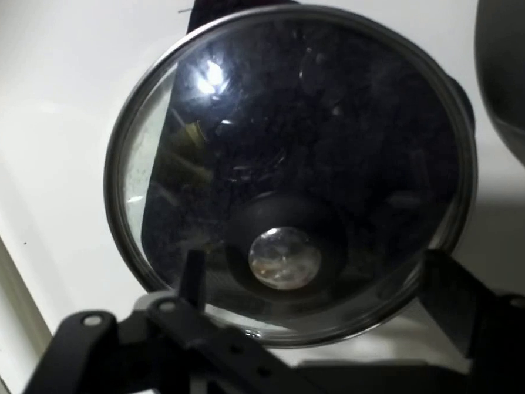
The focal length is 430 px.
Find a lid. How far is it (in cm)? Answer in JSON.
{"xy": [290, 168], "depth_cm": 22.2}
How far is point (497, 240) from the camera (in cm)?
25.0
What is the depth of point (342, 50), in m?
0.20
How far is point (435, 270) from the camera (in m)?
0.15
